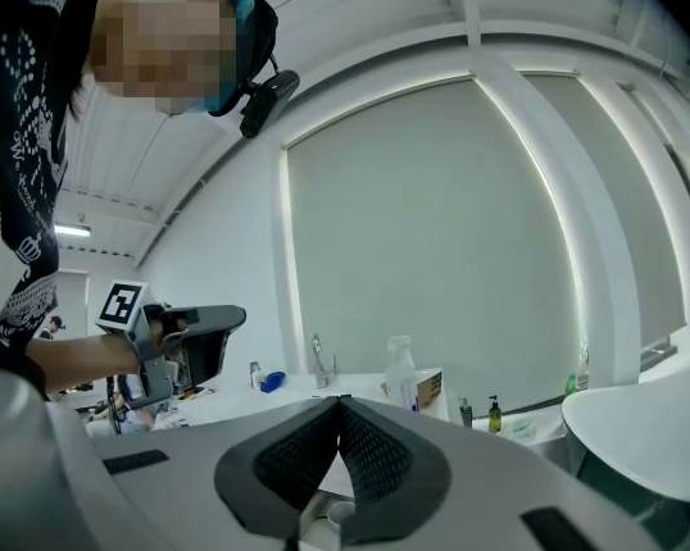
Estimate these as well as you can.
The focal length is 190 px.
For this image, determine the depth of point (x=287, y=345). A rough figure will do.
101 cm.
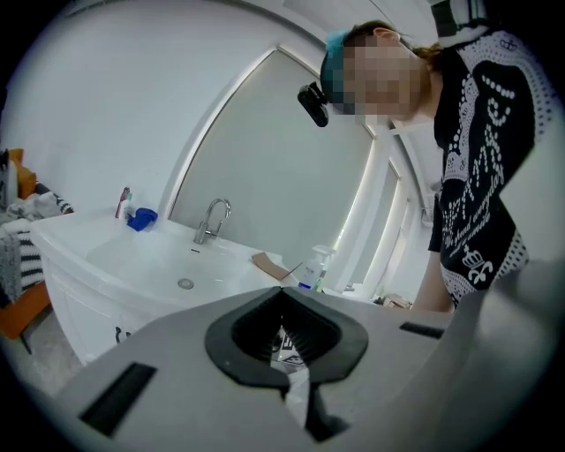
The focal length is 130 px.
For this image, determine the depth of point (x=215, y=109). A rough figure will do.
65 cm.
